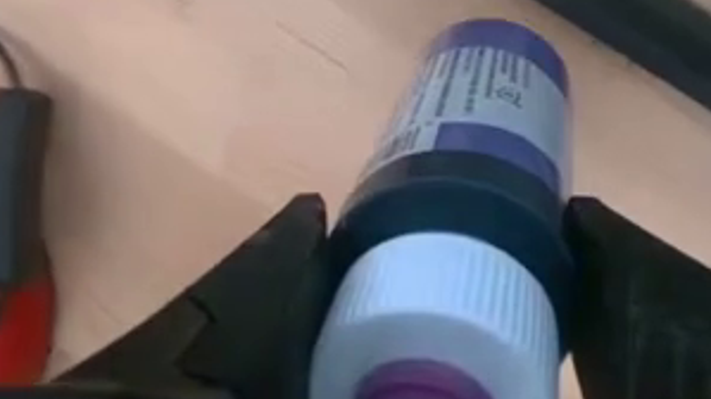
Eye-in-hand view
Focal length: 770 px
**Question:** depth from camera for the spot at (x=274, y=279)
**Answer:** Roughly 8.1 cm from the viewpoint.

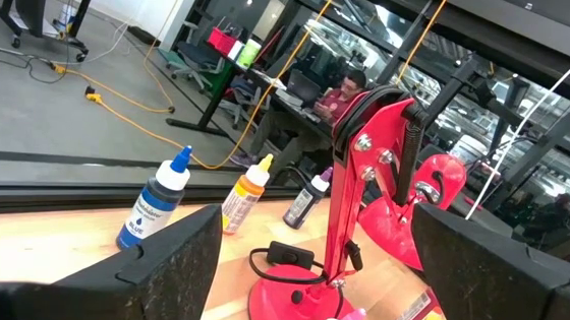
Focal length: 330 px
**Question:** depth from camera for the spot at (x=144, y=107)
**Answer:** Roughly 279.1 cm from the viewpoint.

